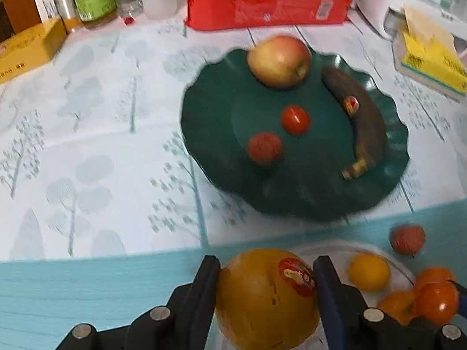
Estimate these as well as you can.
[request] Compare the true physical dimensions of the apple at pixel [280, 61] and the tomato at pixel [294, 119]. Which is smaller?
[reply] the tomato
[request] Tell me whether the apple at pixel [280, 61] needs to go down or up in the image to reach the tomato at pixel [294, 119].
[reply] down
[request] The dark banana at pixel [355, 101] is the destination. Which way should the green plate at pixel [226, 107] be pushed: left or right?
[reply] right
[request] Answer right or left: where is the apple at pixel [280, 61] relative to the dark banana at pixel [355, 101] in the photo?
[reply] left
